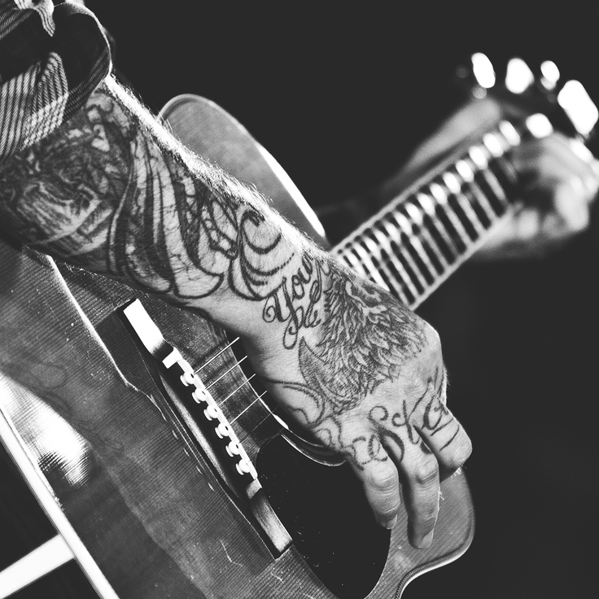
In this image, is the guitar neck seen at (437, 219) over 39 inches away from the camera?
No
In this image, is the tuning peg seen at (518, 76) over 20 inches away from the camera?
Yes
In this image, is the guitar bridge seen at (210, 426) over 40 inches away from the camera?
No
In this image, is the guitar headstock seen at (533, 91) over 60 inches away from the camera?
No
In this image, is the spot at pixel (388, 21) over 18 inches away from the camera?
Yes
